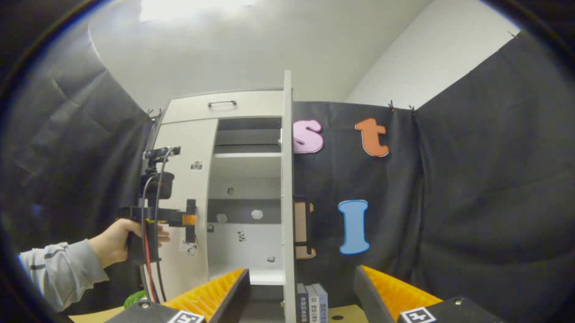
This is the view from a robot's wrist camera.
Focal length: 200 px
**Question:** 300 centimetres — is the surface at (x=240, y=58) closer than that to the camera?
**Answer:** yes

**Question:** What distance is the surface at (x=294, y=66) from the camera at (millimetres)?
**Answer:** approximately 1872 millimetres

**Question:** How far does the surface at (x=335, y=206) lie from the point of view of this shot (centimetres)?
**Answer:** approximately 87.2 centimetres

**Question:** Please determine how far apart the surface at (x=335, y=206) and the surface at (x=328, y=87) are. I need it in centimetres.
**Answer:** approximately 183.6 centimetres

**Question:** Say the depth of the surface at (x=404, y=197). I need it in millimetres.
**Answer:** approximately 850 millimetres

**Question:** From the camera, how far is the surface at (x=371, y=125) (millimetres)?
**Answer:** approximately 1044 millimetres

